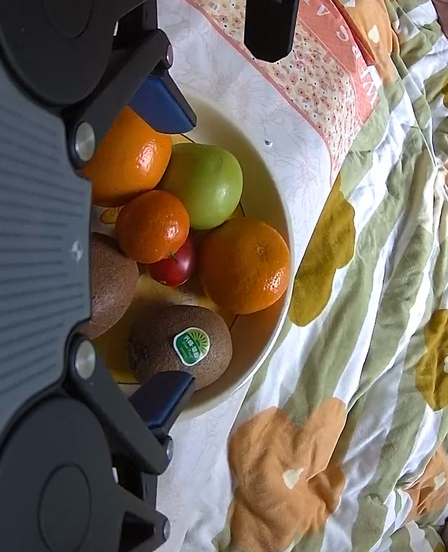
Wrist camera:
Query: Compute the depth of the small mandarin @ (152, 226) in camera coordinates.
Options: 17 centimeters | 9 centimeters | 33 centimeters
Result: 17 centimeters
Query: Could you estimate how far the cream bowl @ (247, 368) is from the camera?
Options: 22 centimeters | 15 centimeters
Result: 22 centimeters
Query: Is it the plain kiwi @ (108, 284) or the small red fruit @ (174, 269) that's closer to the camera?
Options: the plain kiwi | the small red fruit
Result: the plain kiwi
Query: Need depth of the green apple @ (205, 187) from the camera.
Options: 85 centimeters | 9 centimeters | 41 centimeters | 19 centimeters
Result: 19 centimeters
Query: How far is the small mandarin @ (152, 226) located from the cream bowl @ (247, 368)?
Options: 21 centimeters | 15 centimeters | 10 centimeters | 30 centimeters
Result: 10 centimeters
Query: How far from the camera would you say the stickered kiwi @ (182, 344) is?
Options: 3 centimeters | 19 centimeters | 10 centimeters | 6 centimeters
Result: 19 centimeters
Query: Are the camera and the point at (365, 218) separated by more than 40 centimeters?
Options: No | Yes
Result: Yes
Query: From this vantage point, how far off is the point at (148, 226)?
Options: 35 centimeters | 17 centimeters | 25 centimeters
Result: 17 centimeters
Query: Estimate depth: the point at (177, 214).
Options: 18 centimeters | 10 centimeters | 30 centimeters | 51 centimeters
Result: 18 centimeters
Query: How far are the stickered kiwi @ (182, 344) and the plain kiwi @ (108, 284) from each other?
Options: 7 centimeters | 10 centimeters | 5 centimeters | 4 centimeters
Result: 5 centimeters
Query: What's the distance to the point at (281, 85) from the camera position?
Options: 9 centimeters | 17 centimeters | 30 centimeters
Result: 30 centimeters
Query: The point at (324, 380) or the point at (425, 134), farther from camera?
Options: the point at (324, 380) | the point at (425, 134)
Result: the point at (425, 134)
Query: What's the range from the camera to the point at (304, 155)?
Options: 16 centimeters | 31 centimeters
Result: 31 centimeters
